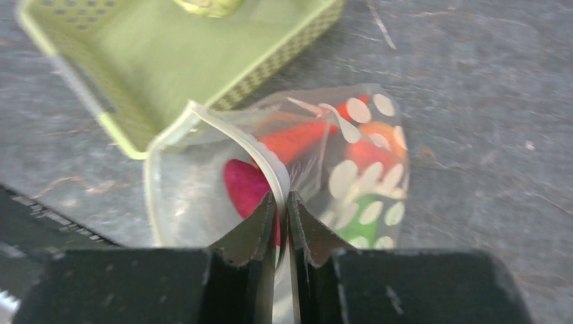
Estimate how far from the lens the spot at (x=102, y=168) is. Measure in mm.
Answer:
369 mm
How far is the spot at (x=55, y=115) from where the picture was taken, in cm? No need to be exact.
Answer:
37 cm
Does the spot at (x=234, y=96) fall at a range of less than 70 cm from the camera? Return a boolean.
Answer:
true
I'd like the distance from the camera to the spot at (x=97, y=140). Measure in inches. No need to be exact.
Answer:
15 in
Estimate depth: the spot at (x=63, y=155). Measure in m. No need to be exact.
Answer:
0.37 m
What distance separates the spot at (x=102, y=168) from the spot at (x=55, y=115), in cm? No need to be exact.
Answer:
9 cm
